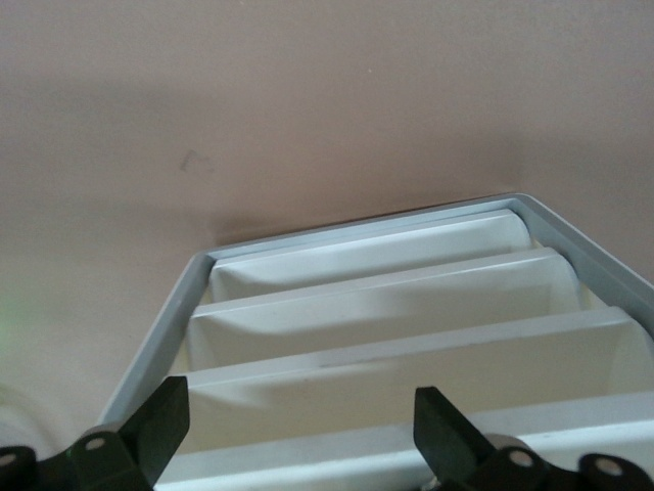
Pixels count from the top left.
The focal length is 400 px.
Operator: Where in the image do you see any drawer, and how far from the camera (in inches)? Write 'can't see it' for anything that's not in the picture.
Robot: 337,466, 5.8 inches
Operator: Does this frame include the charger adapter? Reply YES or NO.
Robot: NO.
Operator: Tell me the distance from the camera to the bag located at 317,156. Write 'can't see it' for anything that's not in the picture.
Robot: can't see it
